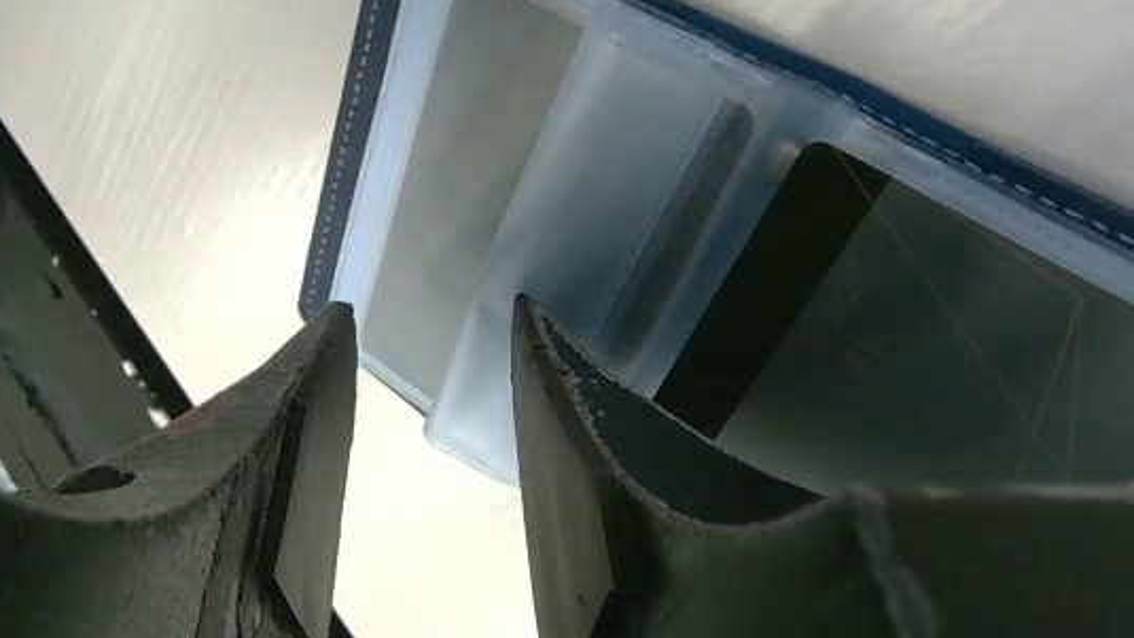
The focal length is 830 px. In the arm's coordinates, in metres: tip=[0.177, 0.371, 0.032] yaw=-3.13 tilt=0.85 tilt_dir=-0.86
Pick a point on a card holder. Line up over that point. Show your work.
Card holder: at (556, 134)
Where the gripper would land: (480, 295)
Gap right in the picture ≈ 0.016 m
Gap up in the picture ≈ 0.034 m
Picture right, in the arm's axes = (cos(yaw), sin(yaw)) = (cos(-3.13), sin(-3.13)) = (-1.000, -0.012)
Picture up, in the arm's axes = (-sin(yaw), cos(yaw)) = (0.012, -1.000)
Move = gap right · picture right + gap up · picture up = 0.016 · (-1.000, -0.012) + 0.034 · (0.012, -1.000) = (-0.016, -0.034) m
Goal = tip + move = (0.177, 0.371) + (-0.016, -0.034) = (0.161, 0.337) m
Distance to move = √((-0.016)² + (-0.034)²) = 0.038 m
Lined up to begin with (within 0.02 m)? 0.038 ≥ 0.02, so no
